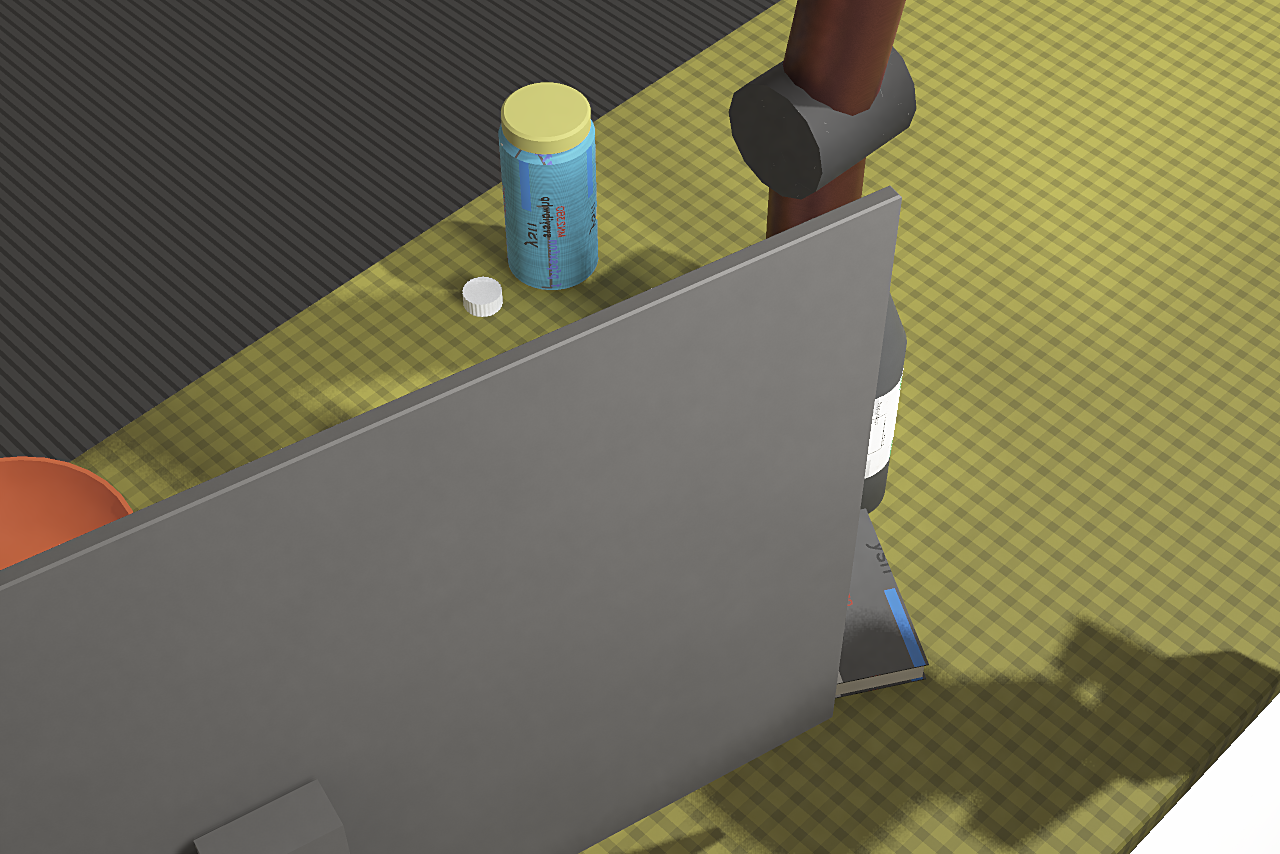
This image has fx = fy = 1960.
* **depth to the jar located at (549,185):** 1.30 metres
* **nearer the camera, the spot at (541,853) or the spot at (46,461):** the spot at (541,853)
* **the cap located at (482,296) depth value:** 1.36 metres
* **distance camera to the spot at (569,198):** 1.32 metres
